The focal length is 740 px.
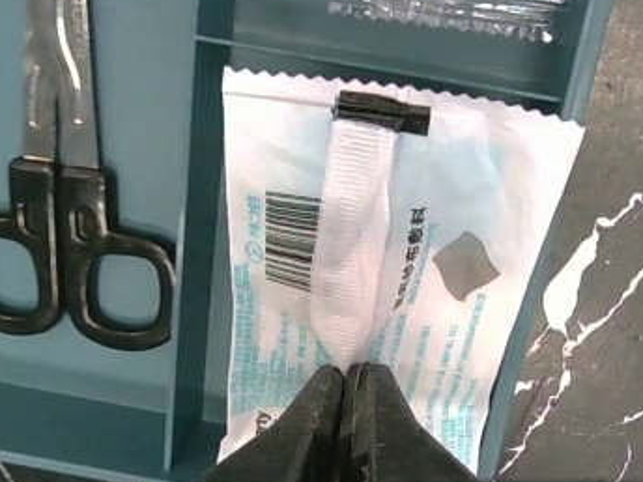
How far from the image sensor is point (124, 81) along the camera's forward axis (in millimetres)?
181

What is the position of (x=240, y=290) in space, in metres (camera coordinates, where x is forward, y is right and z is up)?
(0.143, -0.015, -0.010)

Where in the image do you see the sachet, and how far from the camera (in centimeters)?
(402, 277), 13.9 centimeters

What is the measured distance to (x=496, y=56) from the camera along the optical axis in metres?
0.17

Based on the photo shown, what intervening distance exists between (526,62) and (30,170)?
0.396ft

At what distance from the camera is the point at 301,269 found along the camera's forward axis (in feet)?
0.45

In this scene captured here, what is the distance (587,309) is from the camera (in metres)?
0.18

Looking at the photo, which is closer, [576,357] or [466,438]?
[466,438]

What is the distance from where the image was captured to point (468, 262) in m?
0.14

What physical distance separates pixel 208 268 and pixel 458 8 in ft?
0.28

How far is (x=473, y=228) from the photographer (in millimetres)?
133

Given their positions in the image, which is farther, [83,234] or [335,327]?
[83,234]

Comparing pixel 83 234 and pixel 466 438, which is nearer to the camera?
pixel 466 438

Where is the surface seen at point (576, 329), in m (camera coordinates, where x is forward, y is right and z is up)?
(0.181, 0.065, -0.023)

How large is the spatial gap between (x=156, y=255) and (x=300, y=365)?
0.190 ft

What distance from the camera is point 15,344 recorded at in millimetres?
207

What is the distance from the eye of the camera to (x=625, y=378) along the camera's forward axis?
0.18m

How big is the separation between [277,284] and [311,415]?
0.122 feet
